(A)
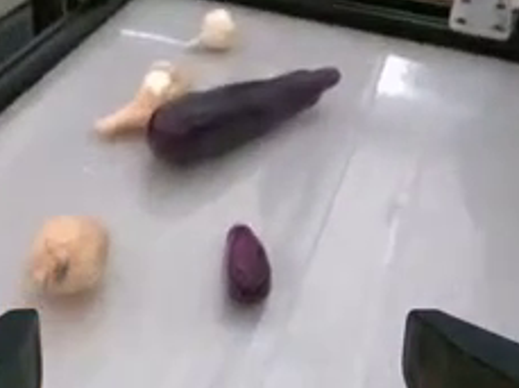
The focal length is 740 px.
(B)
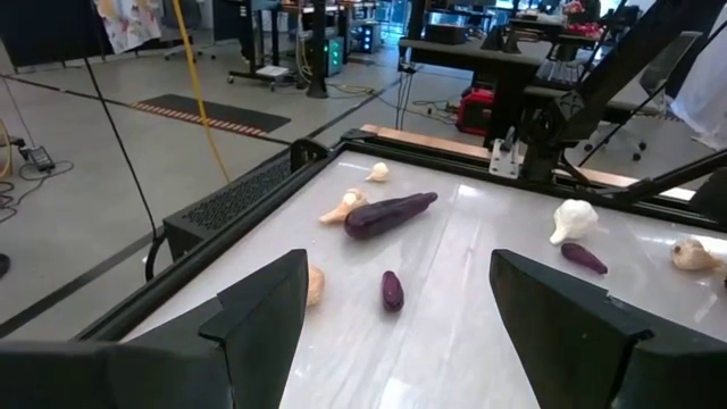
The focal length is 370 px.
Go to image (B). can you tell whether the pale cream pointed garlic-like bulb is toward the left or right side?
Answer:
right
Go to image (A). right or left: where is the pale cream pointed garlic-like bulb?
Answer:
left
